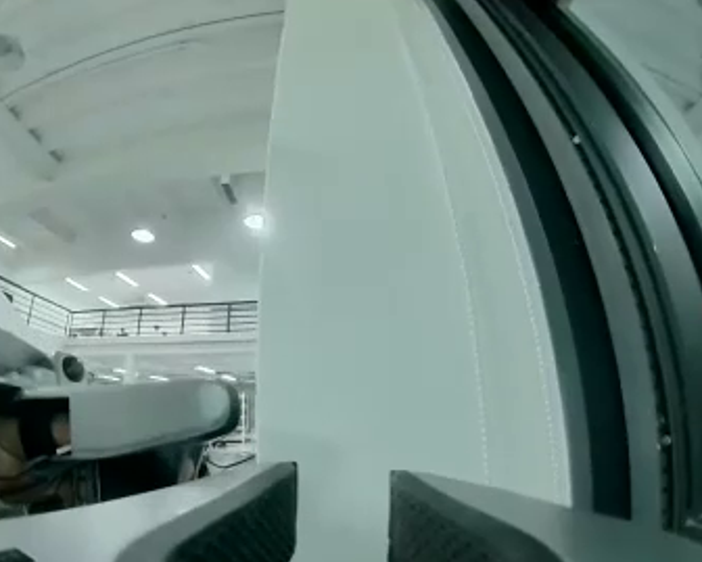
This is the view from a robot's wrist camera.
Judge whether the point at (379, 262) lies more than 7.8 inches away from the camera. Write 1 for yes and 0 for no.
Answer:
1
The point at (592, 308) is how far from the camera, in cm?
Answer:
Roughly 21.7 centimetres from the viewpoint.
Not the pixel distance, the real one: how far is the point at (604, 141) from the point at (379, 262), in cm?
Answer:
About 23.9 centimetres apart.
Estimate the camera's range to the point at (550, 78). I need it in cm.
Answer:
Depth: 27.0 centimetres.
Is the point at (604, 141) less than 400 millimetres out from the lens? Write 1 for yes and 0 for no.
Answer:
1
